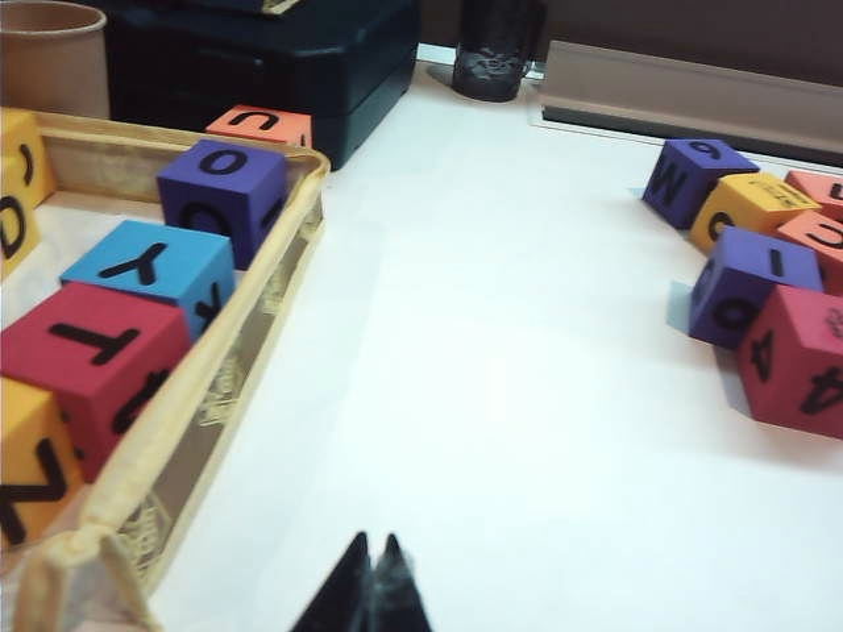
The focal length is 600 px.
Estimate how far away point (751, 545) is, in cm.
24.0
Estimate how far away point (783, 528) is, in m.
0.25
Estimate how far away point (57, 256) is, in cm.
33.0
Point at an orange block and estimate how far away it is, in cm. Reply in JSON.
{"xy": [261, 124], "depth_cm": 38.0}
